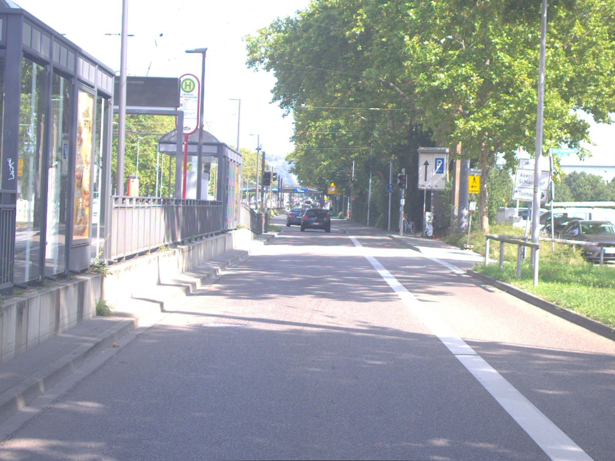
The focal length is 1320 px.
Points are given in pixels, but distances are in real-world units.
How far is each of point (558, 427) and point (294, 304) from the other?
33.4 feet

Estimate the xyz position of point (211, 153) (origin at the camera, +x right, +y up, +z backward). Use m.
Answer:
(-2.35, 1.87, -32.29)

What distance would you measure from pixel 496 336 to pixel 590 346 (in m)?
1.30

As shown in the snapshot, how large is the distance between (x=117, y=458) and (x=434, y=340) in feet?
23.2

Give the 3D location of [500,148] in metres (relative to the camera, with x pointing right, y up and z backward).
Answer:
(7.14, 3.03, -48.77)

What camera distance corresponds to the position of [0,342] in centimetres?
1055

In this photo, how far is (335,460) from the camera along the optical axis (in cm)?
766

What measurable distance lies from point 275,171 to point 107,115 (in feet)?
175

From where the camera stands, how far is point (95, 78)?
15378mm

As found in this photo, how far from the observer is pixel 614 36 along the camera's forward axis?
4666cm

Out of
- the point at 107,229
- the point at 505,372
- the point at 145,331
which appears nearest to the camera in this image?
the point at 505,372

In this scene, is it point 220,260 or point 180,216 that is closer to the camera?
point 180,216

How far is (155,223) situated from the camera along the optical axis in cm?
2110

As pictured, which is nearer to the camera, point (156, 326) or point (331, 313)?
point (156, 326)

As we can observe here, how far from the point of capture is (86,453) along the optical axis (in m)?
7.83

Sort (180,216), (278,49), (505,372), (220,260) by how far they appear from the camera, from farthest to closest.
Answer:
(278,49)
(220,260)
(180,216)
(505,372)

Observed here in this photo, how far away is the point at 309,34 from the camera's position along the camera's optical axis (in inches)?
2478

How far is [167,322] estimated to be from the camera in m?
15.9

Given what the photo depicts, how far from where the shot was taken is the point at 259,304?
18785 millimetres

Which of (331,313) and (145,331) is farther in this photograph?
(331,313)

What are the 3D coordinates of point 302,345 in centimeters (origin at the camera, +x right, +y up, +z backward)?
(-5, -116, -1340)

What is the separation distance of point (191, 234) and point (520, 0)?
28.8 feet

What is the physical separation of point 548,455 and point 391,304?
11.1 meters
